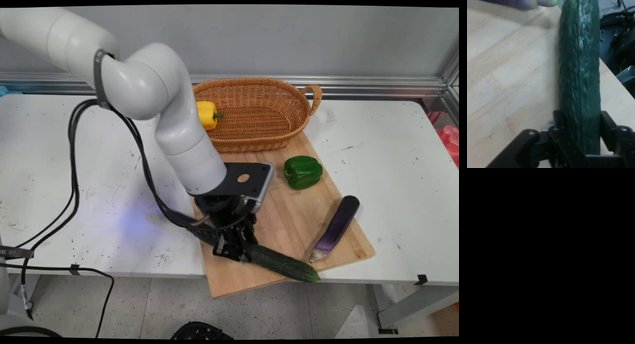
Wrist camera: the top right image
Of the cucumber at column 580, row 73 and the board at column 485, row 88, which has the smaller depth? Use a full sentence.
Answer: Looking at the cucumber at column 580, row 73 and the board at column 485, row 88, what sits nearer the lens is the cucumber.
Tell me the distance from the viewpoint to point column 561, row 115. (Unit: metres) No need to be exact. Use a full sentence.
Answer: From where the picture was taken, point column 561, row 115 is about 0.16 metres away.
Is it more than 0.13 metres from the camera to point column 538, row 101? Return a boolean.
Answer: True
